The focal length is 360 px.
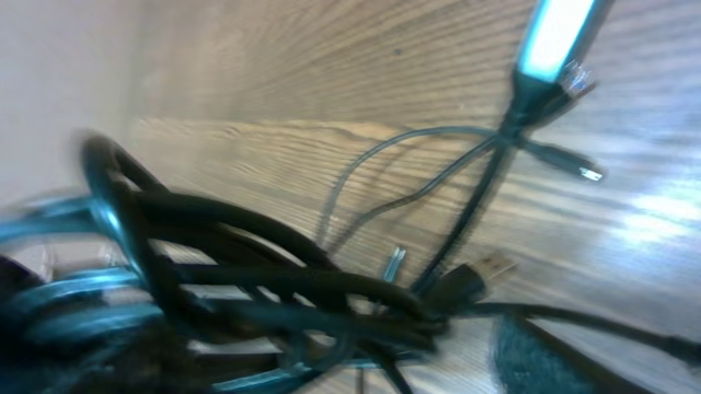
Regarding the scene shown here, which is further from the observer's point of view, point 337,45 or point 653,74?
point 337,45

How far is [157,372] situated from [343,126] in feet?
0.85

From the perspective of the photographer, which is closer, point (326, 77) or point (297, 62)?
point (326, 77)

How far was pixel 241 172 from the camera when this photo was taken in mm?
429

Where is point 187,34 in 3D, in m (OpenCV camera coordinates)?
(-0.275, -0.275, 0.607)

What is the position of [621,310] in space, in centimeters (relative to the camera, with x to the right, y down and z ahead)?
(13.0, 5.5, 16.6)

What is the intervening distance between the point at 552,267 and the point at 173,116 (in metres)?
0.62

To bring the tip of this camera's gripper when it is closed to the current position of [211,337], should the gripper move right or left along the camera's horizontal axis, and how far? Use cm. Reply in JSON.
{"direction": "left", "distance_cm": 3.4}

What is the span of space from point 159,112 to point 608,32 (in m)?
0.70

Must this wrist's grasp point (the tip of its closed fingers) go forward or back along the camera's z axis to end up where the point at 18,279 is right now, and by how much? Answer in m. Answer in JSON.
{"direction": "forward", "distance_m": 0.032}

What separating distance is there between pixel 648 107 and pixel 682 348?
10.8 cm

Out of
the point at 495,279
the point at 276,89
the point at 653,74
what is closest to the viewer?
the point at 653,74

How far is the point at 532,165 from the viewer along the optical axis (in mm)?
200

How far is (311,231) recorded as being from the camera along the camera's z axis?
32.8cm

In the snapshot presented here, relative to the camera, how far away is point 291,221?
0.35 meters

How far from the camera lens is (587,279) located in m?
0.18

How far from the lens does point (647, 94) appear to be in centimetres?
16.7

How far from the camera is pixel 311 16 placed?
1.183ft

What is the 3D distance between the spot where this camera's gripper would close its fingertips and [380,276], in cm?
17.7

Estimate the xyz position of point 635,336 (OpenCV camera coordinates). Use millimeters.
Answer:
(133, 65, 162)

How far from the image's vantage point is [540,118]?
198 mm

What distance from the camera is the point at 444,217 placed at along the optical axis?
0.24 metres

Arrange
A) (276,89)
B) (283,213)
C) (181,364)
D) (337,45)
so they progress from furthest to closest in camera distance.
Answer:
(276,89), (283,213), (337,45), (181,364)

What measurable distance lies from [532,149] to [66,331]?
0.22 m

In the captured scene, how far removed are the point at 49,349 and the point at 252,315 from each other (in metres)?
0.05

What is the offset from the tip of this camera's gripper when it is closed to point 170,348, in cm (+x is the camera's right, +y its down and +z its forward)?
(-3.9, 0.0, -1.6)

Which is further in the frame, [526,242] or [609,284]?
[526,242]
